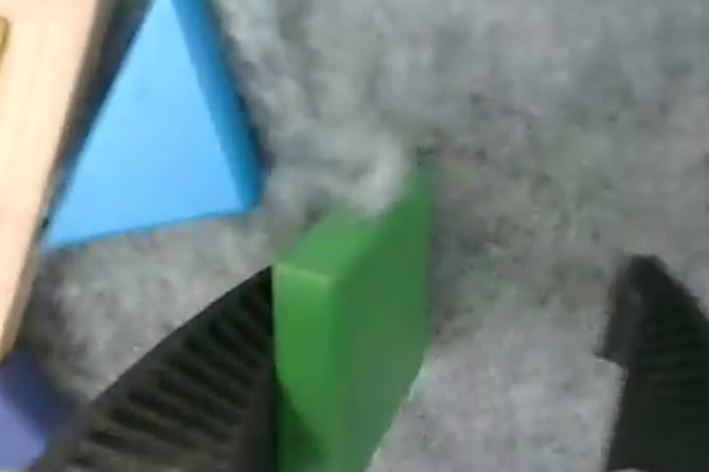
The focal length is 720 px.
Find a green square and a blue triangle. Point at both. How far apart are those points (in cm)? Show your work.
Green square: at (351, 283), depth ~ 9.4 cm
Blue triangle: at (168, 155), depth ~ 9.9 cm
Difference across the image ~ 3.0 cm
Depth difference = 9.9 - 9.4 = 0.5 cm
Total distance = sqrt(difference across the image**2 + depth difference**2) = sqrt(3.0**2 + 0.5**2) = 3.0 cm
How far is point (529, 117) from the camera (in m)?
0.11
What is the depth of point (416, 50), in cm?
10.4
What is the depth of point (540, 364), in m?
0.12
